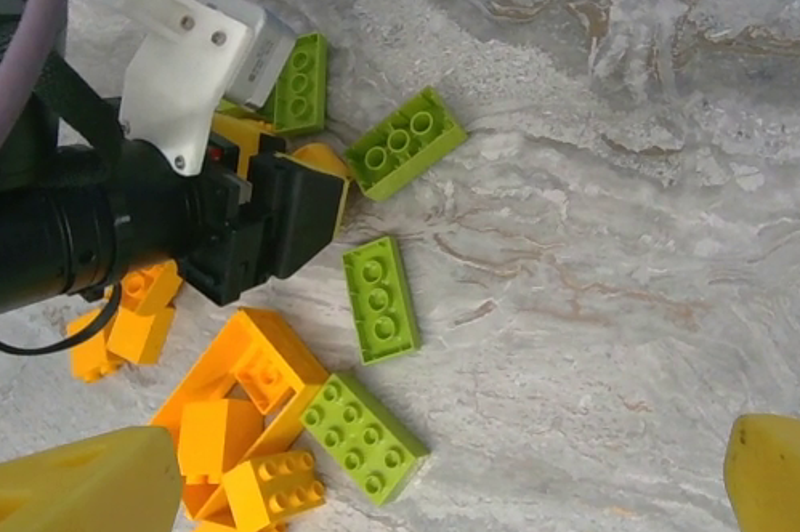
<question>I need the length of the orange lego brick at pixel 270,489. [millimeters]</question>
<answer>46 mm</answer>
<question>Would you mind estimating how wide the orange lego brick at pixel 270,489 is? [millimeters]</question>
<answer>32 mm</answer>
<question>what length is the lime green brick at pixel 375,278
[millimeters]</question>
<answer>63 mm</answer>
